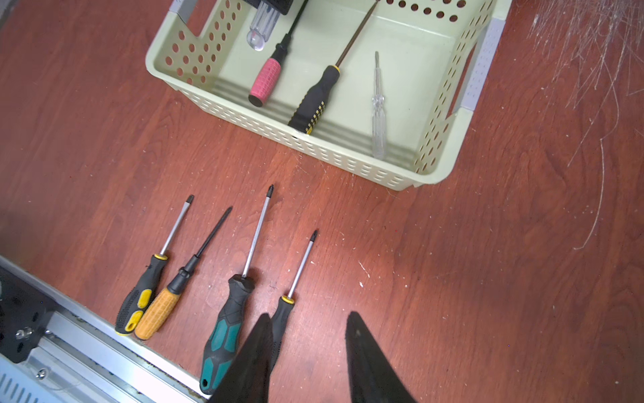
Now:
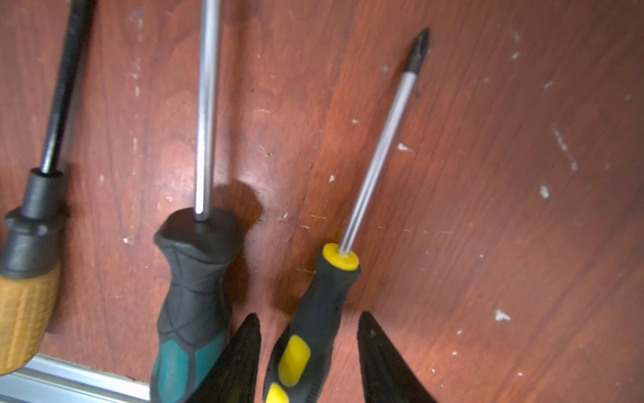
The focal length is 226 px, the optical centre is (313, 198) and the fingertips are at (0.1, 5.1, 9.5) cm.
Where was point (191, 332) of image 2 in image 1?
[231, 317]
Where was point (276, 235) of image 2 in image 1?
[267, 291]
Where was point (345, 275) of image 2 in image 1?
[289, 305]
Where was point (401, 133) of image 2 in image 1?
[311, 257]
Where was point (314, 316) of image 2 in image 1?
[274, 321]
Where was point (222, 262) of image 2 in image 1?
[248, 292]
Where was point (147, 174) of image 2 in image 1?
[226, 261]
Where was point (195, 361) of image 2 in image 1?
[228, 331]
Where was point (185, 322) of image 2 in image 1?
[230, 313]
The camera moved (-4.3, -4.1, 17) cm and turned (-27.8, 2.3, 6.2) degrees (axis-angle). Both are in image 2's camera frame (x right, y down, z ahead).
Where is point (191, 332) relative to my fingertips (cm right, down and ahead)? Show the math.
Same point in image 1: (231, 317)
Lens distortion: small, but non-square pixels can throw off triangulation
Estimated depth ≈ 8.2 cm
Right of the camera ≈ -4.4 cm
Down from the camera ≈ 4.5 cm
Offset = (right, down, depth) - fingertips = (-4.4, 4.5, 8.2) - (0.1, 5.1, 9.5) = (-4.5, -0.6, -1.3) cm
Between the fingers? maybe
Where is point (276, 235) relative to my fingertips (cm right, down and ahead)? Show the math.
Same point in image 1: (267, 291)
Lens distortion: small, but non-square pixels can throw off triangulation
Estimated depth ≈ 9.4 cm
Right of the camera = (x - centre x) · depth / focal length = (276 - 313) · 9.4 / 226 = -1.5 cm
Down from the camera = (y - centre y) · depth / focal length = (235 - 198) · 9.4 / 226 = 1.5 cm
Offset = (right, down, depth) - fingertips = (-1.5, 1.5, 9.4) - (0.1, 5.1, 9.5) = (-1.6, -3.6, -0.1) cm
Between the fingers? no
